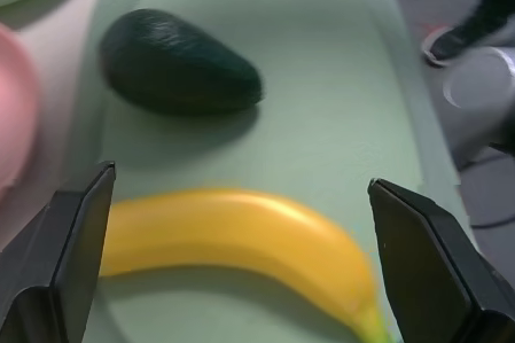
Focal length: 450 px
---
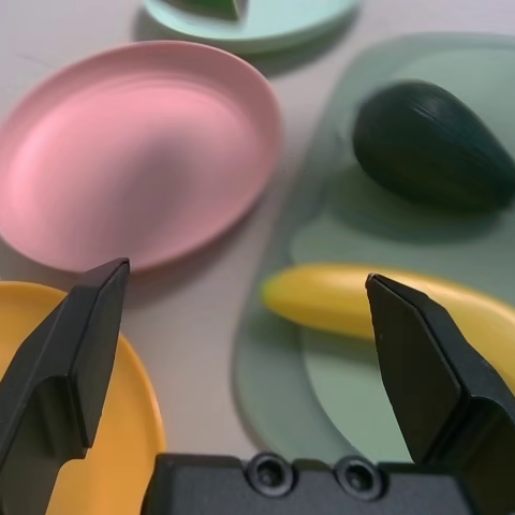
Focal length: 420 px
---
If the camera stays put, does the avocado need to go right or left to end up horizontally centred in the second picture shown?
left
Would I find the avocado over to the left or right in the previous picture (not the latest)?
left
